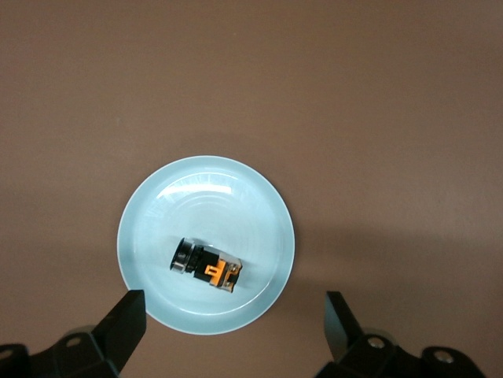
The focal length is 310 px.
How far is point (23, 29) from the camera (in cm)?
34.8
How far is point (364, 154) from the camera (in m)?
0.336
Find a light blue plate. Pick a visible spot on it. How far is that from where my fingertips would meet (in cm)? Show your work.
Where the fingertips would meet: at (234, 307), depth ≈ 16.4 cm
Light blue plate: at (210, 200), depth ≈ 33.2 cm
Forward = object depth - fingertip depth = 33.2 - 16.4 = 16.8 cm
Right of the fingertips ≈ -3.7 cm
Down from the fingertips ≈ -5.4 cm
Total distance = √(forward² + right² + down²) = √(16.8² + (-3.7)² + (-5.4)²) = 18.0 cm
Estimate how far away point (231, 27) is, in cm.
34.5
